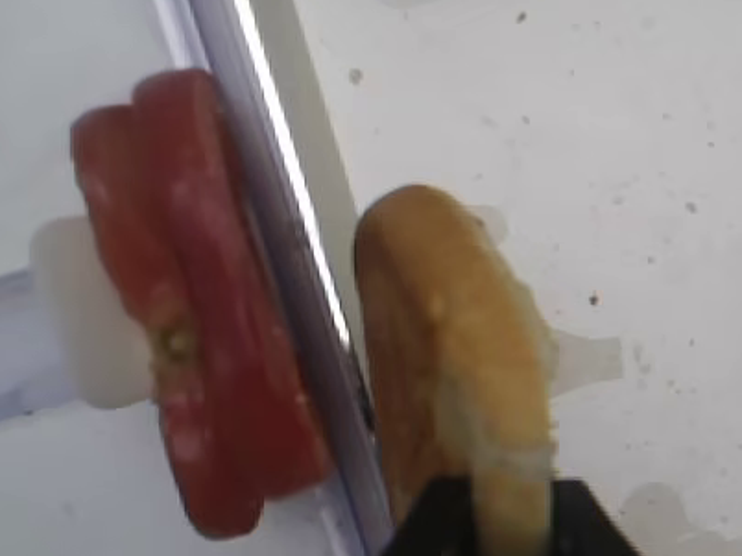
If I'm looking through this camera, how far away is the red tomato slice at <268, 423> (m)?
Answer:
roughly 0.172 metres
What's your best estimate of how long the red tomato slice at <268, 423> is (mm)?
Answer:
roughly 86 millimetres
